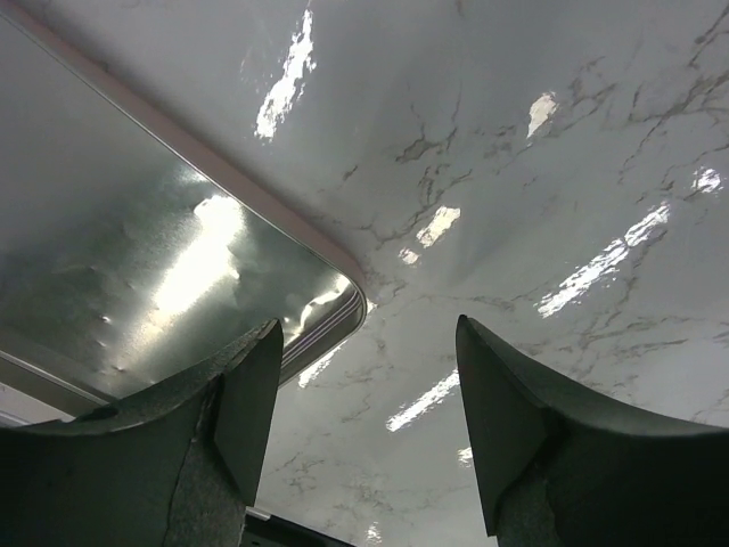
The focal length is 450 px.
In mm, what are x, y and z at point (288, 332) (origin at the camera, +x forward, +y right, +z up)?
(189, -35, -24)

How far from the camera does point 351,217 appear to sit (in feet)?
0.49

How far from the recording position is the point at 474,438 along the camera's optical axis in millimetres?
121

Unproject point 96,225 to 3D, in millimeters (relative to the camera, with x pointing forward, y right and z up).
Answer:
(166, -103, 19)

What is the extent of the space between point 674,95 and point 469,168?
0.06 metres

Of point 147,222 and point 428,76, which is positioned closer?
point 428,76

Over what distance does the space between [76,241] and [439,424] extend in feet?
0.58

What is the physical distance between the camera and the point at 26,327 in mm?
211

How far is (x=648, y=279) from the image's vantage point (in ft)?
0.49

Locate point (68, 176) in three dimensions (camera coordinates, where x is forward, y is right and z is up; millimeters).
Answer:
(154, -106, 35)

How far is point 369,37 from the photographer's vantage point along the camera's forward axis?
0.12m

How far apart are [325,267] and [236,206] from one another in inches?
1.49

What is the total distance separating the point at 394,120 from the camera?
128mm

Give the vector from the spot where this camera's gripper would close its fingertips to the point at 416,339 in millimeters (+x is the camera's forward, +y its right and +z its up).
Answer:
(33, 20, -7)

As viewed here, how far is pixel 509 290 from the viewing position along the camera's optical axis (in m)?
0.16

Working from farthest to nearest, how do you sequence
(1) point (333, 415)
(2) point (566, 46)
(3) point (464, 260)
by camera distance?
(1) point (333, 415)
(3) point (464, 260)
(2) point (566, 46)

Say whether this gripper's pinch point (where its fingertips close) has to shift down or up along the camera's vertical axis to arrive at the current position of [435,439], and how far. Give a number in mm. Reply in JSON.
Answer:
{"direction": "down", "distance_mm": 65}

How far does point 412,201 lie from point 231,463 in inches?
3.60

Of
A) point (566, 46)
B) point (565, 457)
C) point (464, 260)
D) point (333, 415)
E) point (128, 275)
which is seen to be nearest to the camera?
point (565, 457)

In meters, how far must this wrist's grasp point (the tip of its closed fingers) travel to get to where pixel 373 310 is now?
0.03

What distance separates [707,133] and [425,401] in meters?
0.15

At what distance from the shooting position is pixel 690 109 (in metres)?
0.12

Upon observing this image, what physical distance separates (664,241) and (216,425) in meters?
0.14

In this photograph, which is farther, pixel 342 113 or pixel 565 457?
pixel 342 113

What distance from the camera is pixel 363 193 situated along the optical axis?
0.14m

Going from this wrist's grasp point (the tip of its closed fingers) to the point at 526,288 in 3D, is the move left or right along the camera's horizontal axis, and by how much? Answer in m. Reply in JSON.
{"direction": "right", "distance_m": 0.058}

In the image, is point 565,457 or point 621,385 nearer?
point 565,457
